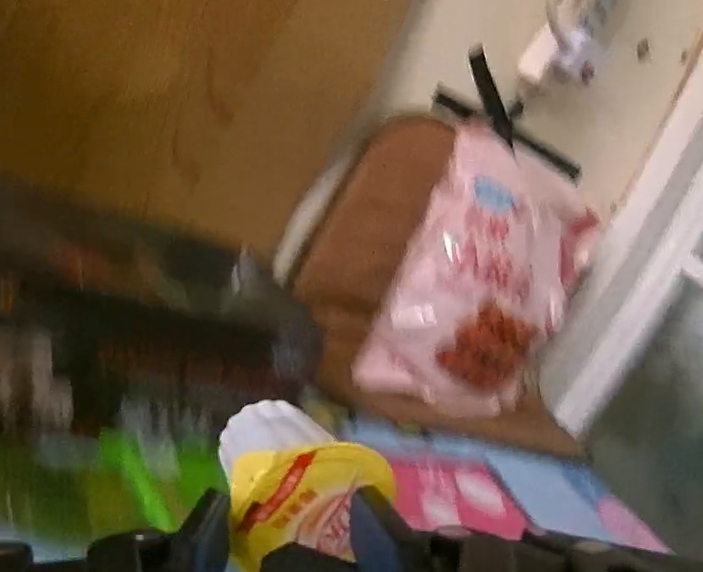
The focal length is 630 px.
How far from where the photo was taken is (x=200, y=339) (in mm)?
275

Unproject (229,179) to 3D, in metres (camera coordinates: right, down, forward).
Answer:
(-0.092, -0.083, 0.473)

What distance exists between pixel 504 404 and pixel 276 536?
505mm

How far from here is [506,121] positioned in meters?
0.578

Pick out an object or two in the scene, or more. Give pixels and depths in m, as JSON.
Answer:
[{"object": "pink snack bag", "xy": [472, 302], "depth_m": 0.509}, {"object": "yellow lid", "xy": [298, 497], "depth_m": 0.139}, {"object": "brown cushion", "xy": [370, 225], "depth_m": 0.540}]

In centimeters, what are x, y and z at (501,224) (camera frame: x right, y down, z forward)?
(12.1, -5.1, 49.7)

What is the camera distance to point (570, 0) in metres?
0.514

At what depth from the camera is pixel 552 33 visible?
480mm

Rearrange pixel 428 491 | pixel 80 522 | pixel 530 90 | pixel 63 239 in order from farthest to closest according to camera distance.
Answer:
pixel 530 90 → pixel 428 491 → pixel 63 239 → pixel 80 522

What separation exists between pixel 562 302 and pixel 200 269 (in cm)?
36.0

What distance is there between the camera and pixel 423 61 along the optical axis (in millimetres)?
512

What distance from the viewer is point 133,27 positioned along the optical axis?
0.377 m

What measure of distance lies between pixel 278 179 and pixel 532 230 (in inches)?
8.42

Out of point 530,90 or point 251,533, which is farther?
point 530,90

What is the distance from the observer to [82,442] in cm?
26.2

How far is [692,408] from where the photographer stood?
0.624 meters

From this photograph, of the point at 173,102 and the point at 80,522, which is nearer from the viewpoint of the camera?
the point at 80,522

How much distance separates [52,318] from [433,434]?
0.325 m
